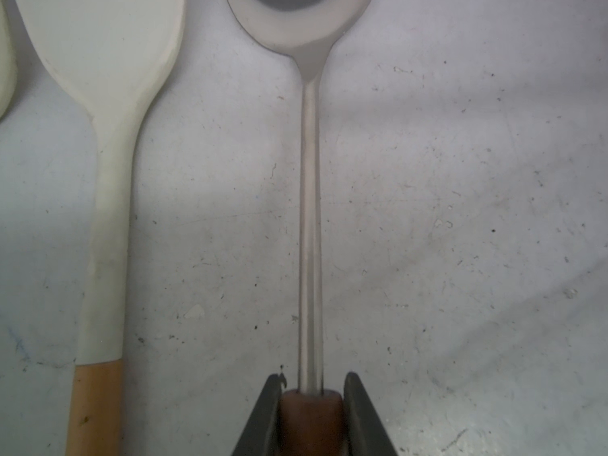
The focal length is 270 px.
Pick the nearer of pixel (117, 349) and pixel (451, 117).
Pixel (117, 349)
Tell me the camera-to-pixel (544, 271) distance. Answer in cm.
~12.5 cm
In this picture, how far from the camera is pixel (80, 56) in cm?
~13.4 cm
